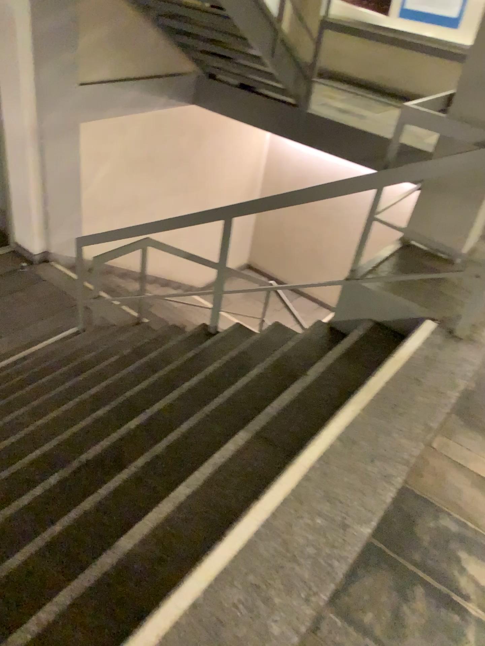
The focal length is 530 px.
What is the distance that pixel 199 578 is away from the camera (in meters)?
1.43

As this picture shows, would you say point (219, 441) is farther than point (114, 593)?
Yes

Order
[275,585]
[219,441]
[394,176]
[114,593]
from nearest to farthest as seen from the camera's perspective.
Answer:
[275,585] < [114,593] < [219,441] < [394,176]

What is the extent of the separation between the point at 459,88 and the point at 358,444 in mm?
2133

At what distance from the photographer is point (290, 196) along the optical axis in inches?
115

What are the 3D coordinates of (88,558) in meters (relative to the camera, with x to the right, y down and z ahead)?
(-0.50, 0.79, 1.74)

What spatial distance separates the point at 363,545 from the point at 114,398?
1703 millimetres

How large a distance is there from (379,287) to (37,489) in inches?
78.1

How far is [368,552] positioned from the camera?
5.17 feet

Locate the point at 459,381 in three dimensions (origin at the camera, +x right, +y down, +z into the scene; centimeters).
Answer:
(94, 28, 229)

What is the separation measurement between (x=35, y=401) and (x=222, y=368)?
121 centimetres

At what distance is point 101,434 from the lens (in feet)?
8.41

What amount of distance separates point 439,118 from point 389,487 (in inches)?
67.9

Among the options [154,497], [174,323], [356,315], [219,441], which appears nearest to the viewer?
[154,497]

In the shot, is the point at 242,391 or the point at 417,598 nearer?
the point at 417,598

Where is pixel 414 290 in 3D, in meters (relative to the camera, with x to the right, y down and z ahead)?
(0.96, -0.14, 2.98)

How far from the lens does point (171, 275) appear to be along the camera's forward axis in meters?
4.98

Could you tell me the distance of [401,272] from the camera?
3.10 metres

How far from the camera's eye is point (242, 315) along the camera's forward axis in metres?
3.81

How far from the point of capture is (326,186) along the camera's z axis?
9.37 ft

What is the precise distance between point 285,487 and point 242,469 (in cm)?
24

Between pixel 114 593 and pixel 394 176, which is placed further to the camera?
pixel 394 176

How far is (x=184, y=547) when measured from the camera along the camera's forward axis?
1677mm
